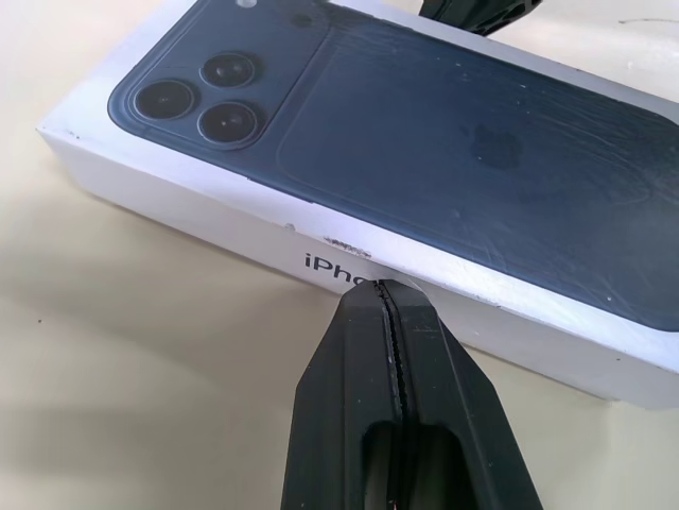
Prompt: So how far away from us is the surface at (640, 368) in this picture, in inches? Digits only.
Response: 3.4

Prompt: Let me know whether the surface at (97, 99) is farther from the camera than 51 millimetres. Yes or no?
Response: yes

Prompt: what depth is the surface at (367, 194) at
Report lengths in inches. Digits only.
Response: 3.8

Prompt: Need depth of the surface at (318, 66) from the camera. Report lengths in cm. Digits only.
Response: 11.4

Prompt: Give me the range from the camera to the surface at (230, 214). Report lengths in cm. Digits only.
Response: 9.3

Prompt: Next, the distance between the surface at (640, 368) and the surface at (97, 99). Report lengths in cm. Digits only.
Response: 13.5

